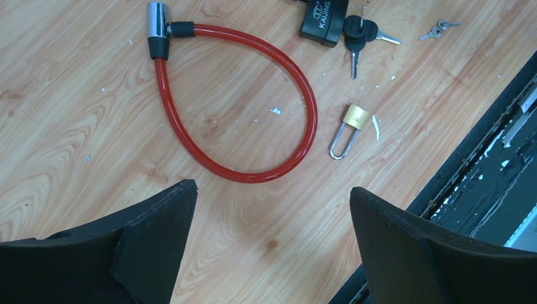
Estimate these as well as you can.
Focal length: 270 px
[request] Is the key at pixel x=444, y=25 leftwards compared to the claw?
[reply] nope
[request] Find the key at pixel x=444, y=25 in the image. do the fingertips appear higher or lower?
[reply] lower
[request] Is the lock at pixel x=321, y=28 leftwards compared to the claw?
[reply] nope
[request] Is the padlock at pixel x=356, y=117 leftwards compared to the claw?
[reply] nope
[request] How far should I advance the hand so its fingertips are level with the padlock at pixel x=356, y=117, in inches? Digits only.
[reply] 7.1
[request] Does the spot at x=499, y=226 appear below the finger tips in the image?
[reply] yep
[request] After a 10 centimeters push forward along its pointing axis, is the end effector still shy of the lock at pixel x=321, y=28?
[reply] yep
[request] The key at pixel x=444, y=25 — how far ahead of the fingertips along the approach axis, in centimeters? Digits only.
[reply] 29.8
